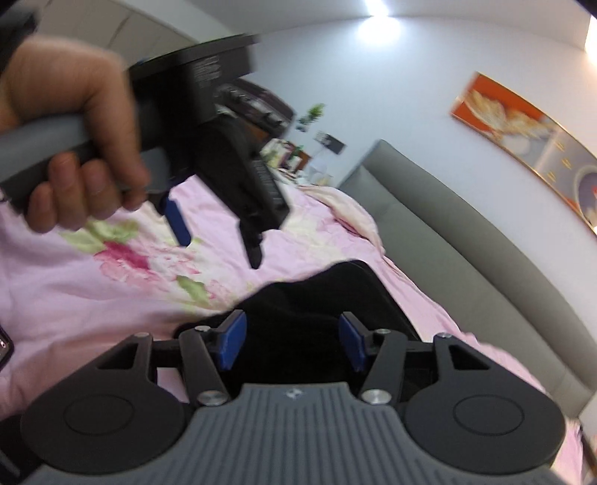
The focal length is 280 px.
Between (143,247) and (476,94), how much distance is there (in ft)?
6.277

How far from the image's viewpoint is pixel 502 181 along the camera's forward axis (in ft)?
3.994

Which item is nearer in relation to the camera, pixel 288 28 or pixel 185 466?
pixel 185 466

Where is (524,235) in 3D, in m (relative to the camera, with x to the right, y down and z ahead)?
(1.202, -0.088, 1.126)

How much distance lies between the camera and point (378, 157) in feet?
5.034

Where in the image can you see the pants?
(328, 294)

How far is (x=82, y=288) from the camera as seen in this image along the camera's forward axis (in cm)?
19.8

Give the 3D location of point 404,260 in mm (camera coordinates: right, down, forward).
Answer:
(496, 38, 1235)

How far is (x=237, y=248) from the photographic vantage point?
478 mm

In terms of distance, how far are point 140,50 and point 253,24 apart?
4.203ft

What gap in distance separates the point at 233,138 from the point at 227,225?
366 mm

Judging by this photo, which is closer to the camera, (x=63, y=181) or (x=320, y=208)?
(x=63, y=181)

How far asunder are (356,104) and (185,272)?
1.926 m

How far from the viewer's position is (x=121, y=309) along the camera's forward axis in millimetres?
215

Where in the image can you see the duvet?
(93, 297)

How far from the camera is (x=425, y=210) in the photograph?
1.324 meters

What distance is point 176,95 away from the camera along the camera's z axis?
141 mm

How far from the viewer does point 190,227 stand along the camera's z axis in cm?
42.1

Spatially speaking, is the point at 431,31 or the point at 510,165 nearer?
the point at 510,165
